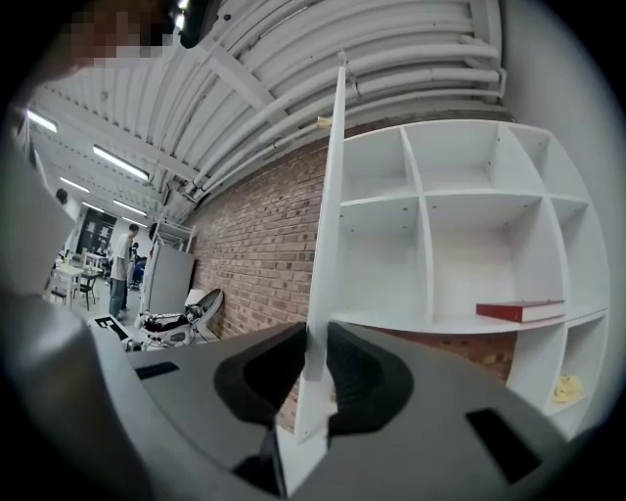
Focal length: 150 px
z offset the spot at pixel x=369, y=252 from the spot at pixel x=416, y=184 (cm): 25.4
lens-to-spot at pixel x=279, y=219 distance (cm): 103.6
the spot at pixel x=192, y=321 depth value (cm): 86.2
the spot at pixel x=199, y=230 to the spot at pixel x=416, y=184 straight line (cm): 287.5
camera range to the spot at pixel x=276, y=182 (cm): 120.9
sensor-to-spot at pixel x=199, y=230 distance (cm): 210.3
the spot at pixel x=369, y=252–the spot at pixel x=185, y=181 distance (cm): 339.6
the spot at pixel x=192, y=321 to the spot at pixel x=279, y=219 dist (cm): 104.0
